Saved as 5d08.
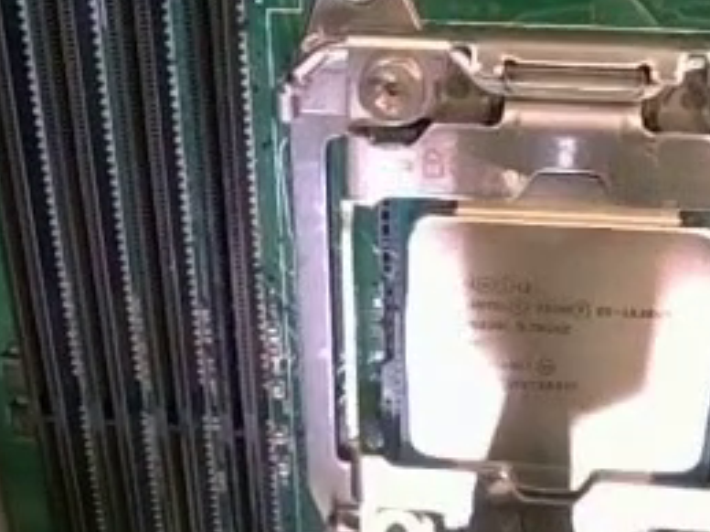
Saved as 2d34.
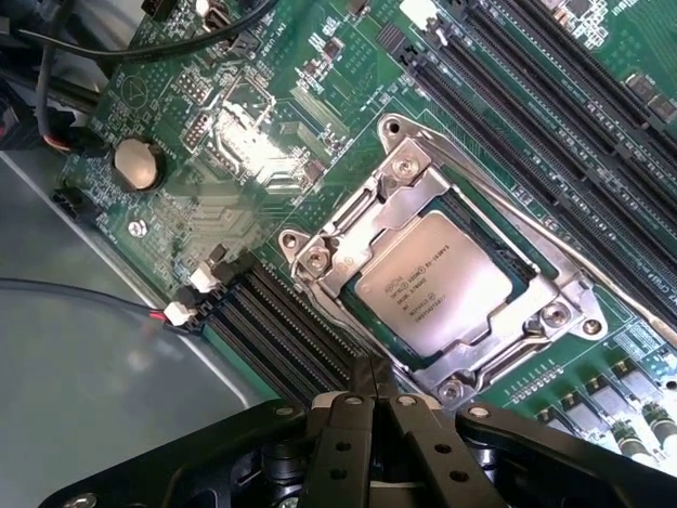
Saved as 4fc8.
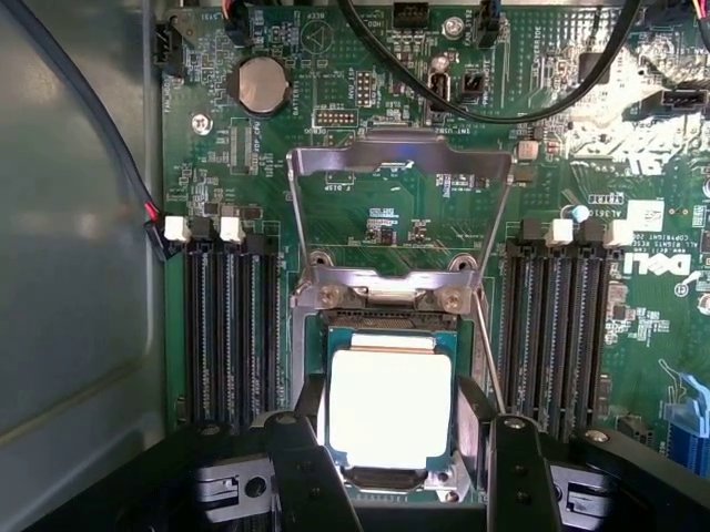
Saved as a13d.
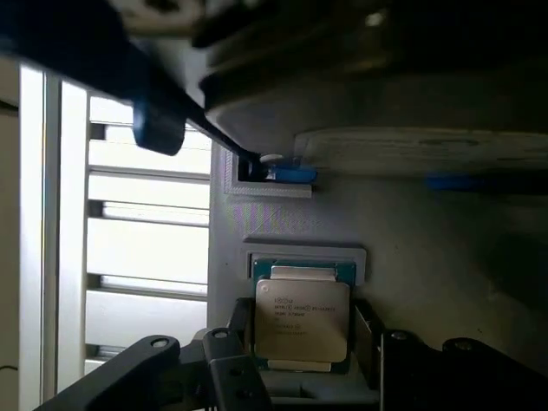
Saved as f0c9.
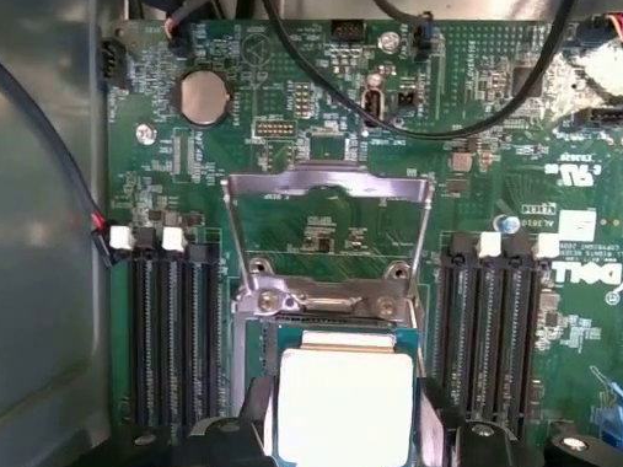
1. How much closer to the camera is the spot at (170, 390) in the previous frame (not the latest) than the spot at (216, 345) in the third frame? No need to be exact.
8 cm
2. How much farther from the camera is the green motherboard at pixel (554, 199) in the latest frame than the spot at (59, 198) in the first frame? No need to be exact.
3 cm
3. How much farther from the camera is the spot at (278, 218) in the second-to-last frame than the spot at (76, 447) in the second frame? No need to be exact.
4 cm
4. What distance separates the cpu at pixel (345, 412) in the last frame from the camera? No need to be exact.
14 cm
